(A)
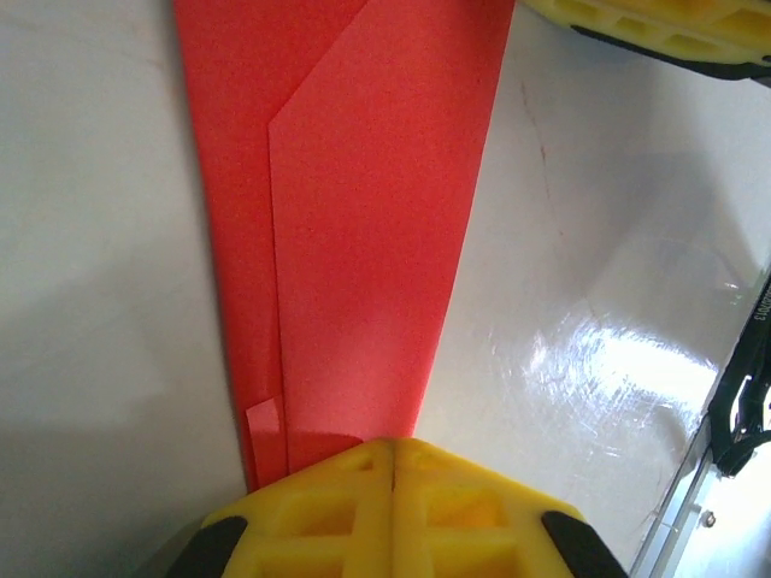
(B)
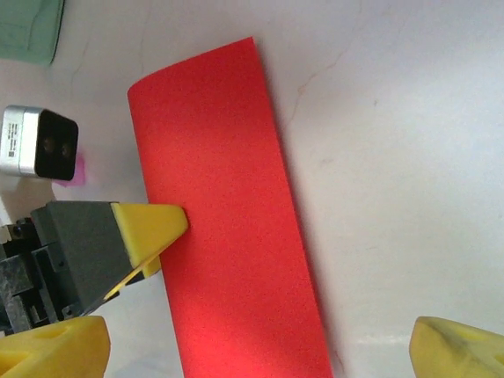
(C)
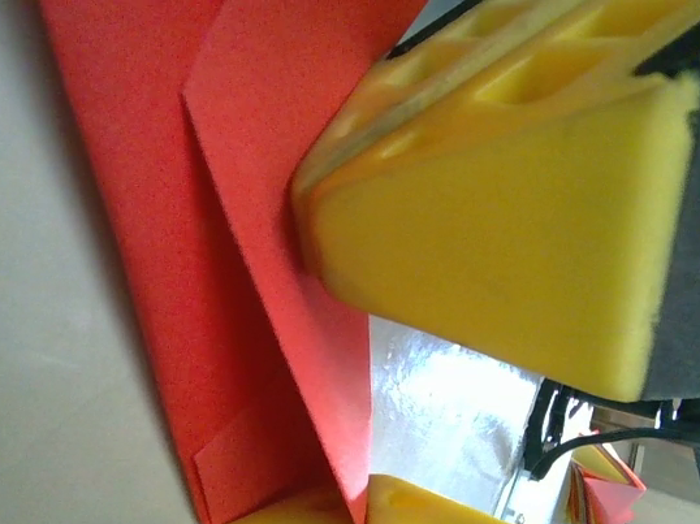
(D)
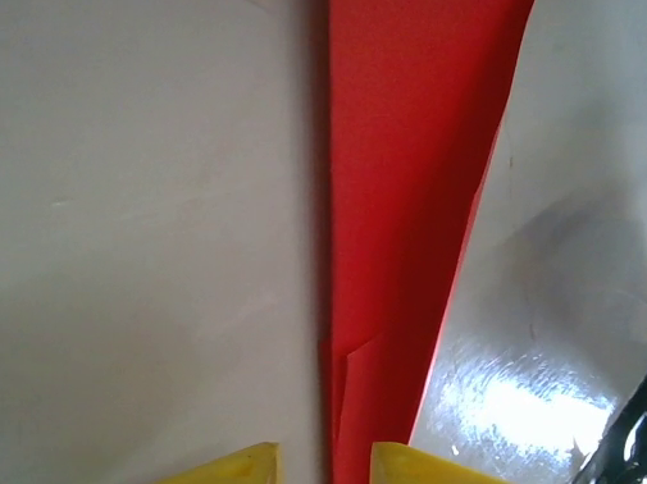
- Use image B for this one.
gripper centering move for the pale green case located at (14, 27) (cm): 25.7 to the left and 8.3 up
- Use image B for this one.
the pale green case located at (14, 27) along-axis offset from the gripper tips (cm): 33.5
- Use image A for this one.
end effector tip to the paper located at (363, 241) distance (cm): 4.5
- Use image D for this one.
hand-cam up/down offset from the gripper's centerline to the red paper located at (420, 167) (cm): 4.1 up
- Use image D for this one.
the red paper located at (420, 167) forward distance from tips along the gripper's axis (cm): 6.6
